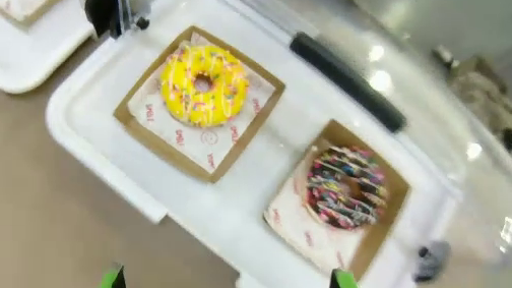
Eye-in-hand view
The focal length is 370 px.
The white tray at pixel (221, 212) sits 38.6 centimeters from the camera.
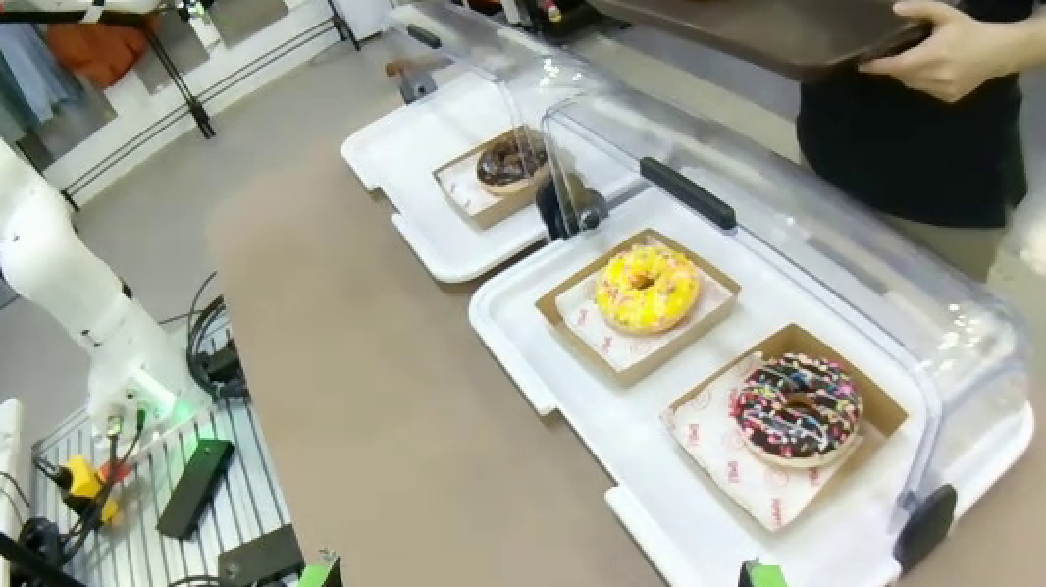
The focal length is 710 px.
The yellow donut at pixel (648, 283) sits 63.7 centimeters from the camera.
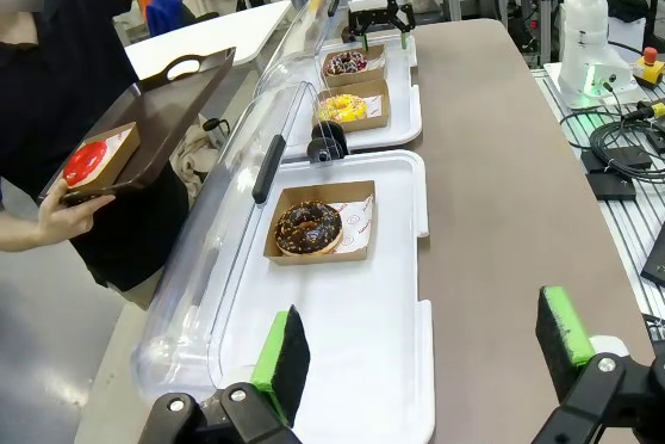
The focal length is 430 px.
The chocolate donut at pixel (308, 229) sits 56.9 centimeters from the camera.
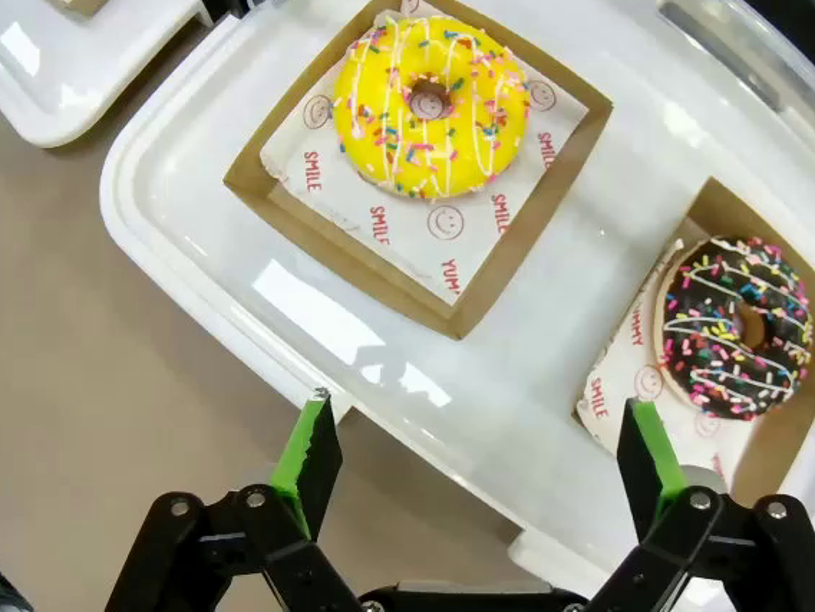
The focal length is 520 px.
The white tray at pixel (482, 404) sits 24.0 centimeters from the camera.
